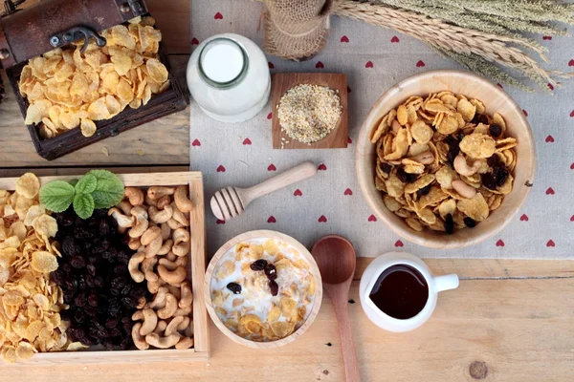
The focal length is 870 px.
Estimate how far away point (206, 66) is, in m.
0.82
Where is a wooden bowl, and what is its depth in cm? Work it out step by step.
Position in the image: (492, 106)
Edge pixels: (440, 72), (461, 247)
Size in pixels = √((461 − 440)² + (247 − 72)²) = 176 px
True size ≈ 17.0 cm
Distance from the camera = focal length × true size ÷ size in pixels = 870 × 17.0 ÷ 176 = 84.0 cm
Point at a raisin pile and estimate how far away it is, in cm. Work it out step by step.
Position in the image: (96, 280)
Edge pixels: (71, 208), (110, 349)
Size in pixels = √((110 − 71)² + (349 − 208)²) = 146 px
True size ≈ 14.4 cm
Distance from the camera = focal length × true size ÷ size in pixels = 870 × 14.4 ÷ 146 = 85.8 cm
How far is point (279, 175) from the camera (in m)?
0.90
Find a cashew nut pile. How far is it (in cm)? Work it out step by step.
Position in the image: (160, 263)
Edge pixels: (154, 186), (167, 347)
Size in pixels = √((167 − 154)² + (347 − 186)²) = 162 px
True size ≈ 16.2 cm
Distance from the camera = focal length × true size ÷ size in pixels = 870 × 16.2 ÷ 162 = 87.0 cm
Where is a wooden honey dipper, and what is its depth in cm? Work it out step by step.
Position in the image: (246, 196)
Edge pixels: (211, 210), (316, 166)
Size in pixels = √((316 − 211)² + (210 − 166)²) = 114 px
True size ≈ 11.5 cm
Distance from the camera = focal length × true size ÷ size in pixels = 870 × 11.5 ÷ 114 = 87.8 cm
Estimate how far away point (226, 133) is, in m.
0.92
